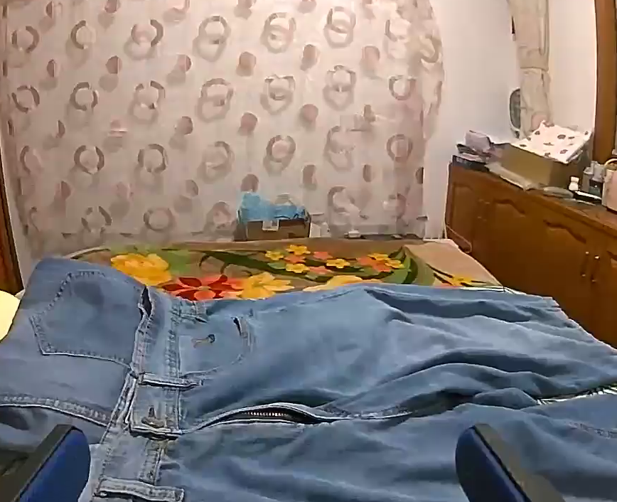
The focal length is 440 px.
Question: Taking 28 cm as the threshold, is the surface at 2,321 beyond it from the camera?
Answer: Yes

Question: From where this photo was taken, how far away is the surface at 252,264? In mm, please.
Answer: 1344 mm

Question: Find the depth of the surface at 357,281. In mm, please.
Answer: 1281 mm

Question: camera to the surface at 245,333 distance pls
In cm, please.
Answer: 44.2 cm

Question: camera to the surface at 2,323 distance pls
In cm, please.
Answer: 57.8 cm

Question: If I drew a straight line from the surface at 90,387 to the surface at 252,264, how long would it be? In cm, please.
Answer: 103.6 cm

